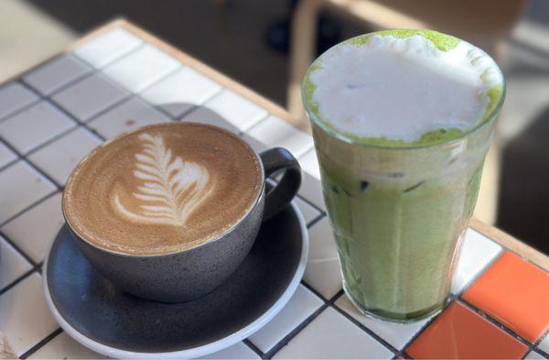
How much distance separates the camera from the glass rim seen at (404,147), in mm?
I'd estimate 464 millimetres.
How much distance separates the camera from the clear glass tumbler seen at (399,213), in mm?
I'd estimate 498 millimetres.
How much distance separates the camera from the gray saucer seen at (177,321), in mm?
I'd estimate 548 millimetres.
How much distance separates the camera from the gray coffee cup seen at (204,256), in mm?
I'd estimate 520 millimetres.
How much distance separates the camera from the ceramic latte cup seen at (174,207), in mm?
I'd estimate 544 millimetres.
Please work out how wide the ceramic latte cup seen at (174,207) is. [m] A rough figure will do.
About 0.09 metres.
